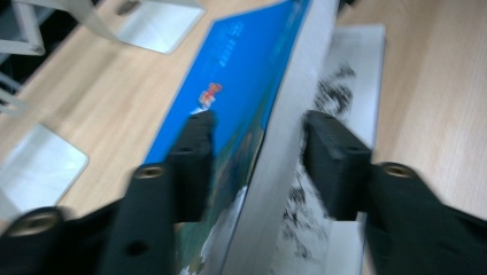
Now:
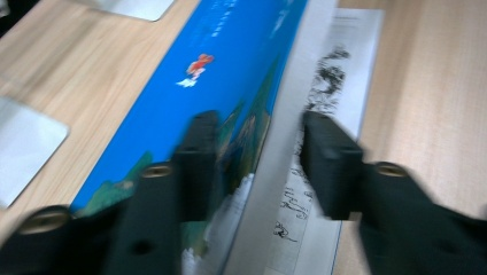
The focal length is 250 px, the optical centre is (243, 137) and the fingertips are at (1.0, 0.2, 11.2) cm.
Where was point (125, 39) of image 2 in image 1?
[141, 71]
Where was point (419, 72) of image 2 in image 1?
[429, 92]
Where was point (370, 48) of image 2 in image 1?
[376, 66]
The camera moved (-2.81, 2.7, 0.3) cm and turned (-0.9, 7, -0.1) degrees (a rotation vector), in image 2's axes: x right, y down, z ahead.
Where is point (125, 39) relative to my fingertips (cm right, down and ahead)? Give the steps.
In image 1: (141, 71)
Lens distortion: small
Without the rotation = (141, 71) rotated by (0.9, -7, 0.1) degrees = (103, 62)
Parallax in y = 62 − 39 = 23 px
Pixels from centre = 62 − 137 = -75 px
Depth = (focal length × move down − pixels from centre × move ahead) / parallax = (250 × 2.7 − (-75) × 0.3) / 23 = (675 − (-22.5)) / 23 = 697.5 / 23 = 30.3 cm
Right of the camera ≈ -14.4 cm
Down from the camera ≈ -12.0 cm
Offset = (right, down, depth) − fingertips = (-14.4, -12.0, 30.3) − (1.0, 0.2, 11.2) = (-15.4, -12.2, 19.1) cm
Between the fingers? no
